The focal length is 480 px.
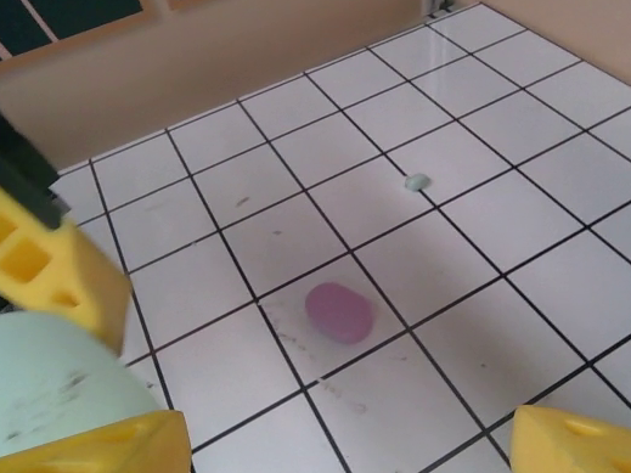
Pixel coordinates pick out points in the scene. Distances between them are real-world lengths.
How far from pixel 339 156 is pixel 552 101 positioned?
0.261 m

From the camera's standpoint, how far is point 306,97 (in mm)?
632

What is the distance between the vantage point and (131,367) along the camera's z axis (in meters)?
0.416

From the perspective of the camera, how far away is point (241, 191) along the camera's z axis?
537mm

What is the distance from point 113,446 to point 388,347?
33.5 cm

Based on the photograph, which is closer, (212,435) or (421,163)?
(212,435)

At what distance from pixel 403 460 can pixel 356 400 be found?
56mm

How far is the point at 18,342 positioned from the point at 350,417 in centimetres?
29.0

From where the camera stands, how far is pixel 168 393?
15.57 inches

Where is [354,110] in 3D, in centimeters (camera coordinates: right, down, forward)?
(4.9, -15.6, 60.1)

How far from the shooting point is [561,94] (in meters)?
0.563

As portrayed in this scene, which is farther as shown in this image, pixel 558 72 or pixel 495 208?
pixel 558 72

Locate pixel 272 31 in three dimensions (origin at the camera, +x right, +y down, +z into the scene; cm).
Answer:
(-5.9, -29.0, 69.3)

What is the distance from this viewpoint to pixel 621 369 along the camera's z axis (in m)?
0.349

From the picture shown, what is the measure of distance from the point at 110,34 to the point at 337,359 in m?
0.487

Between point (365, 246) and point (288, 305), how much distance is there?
0.309 feet

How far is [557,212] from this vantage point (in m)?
0.453

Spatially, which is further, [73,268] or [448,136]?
[448,136]

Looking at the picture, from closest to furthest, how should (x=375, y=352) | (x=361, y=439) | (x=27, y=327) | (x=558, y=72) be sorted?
(x=27, y=327) < (x=361, y=439) < (x=375, y=352) < (x=558, y=72)

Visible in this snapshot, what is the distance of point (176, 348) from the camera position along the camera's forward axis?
0.421 meters

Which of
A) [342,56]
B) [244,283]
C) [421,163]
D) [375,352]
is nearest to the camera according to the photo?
[375,352]

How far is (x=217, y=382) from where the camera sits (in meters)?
0.395

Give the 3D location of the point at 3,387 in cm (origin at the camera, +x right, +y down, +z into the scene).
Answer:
(-6.6, 3.2, 10.3)
